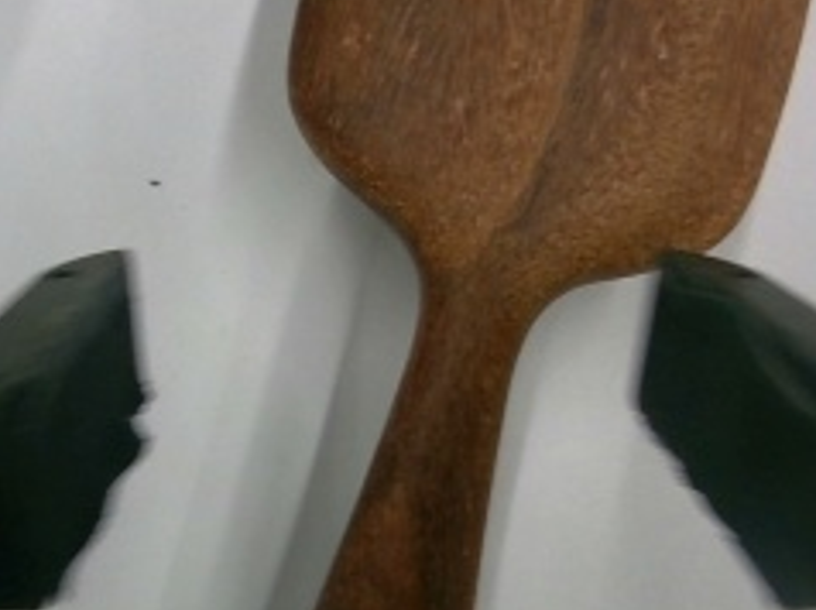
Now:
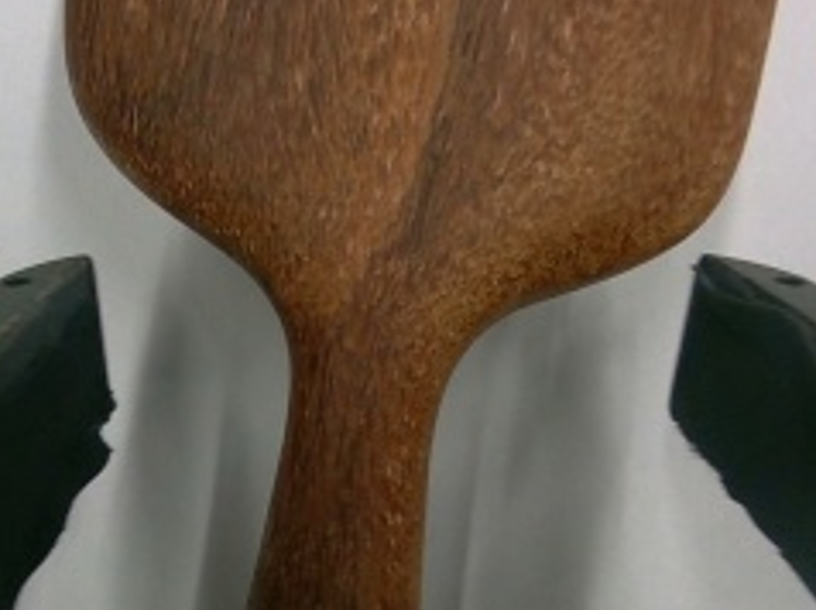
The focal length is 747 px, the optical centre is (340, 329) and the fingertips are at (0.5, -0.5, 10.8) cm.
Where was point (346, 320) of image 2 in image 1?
[470, 272]
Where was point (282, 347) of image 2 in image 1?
[414, 292]
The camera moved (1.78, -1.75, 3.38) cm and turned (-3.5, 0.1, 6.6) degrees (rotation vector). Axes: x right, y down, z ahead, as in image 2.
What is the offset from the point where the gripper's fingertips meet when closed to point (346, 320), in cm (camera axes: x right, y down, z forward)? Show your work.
Match in image 1: (470, 272)
Lens distortion: small
Corrected for the turn = (470, 272) rotated by (3.5, -0.1, -6.6) degrees = (459, 211)
Disparity in x = 459 - 346 = 113 px
Pixels from centre = 459 - 340 = 119 px
Depth = (focal length * move right - pixels from centre * move ahead) / disparity = (747 * 1.78 - 119 * 3.38) / 113 = (1329.66 - 402.22) / 113 = 927.44 / 113 = 8.2 cm
Right of the camera = (x - centre x) * depth / focal length = (346 - 340) * 8.2 / 747 = 0.1 cm
Down from the camera = (y - centre y) * depth / focal length = (320 - 329) * 8.2 / 747 = -0.1 cm
From the fingertips = (right, down, depth) - fingertips = (0.1, -0.1, 8.2) - (0.5, -0.5, 10.8) = (-0.4, 0.4, -2.6) cm
Between the fingers? maybe
